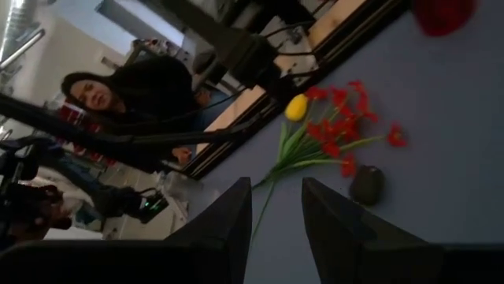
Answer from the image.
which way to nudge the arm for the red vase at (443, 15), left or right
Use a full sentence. In the photo, the red vase at (443, 15) is found to the right of the gripper.
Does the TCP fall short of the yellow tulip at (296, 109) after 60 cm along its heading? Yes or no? No
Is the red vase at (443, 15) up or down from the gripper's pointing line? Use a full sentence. To aim directly at the red vase at (443, 15), the end effector must shift, in its own frame, up.
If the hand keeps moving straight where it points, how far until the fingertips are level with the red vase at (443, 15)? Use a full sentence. To be level with the red vase at (443, 15), the gripper must still advance 239 mm.
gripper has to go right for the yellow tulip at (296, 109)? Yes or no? Yes
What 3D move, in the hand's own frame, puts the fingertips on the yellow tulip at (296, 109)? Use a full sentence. The hand-frame displacement from the fingertips to the yellow tulip at (296, 109) is 62 mm to the right, 45 mm down and 339 mm forward.
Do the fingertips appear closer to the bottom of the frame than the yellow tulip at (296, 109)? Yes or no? Yes.
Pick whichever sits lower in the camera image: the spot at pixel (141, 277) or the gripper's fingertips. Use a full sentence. In the camera image, the spot at pixel (141, 277) appears lower than the gripper's fingertips.
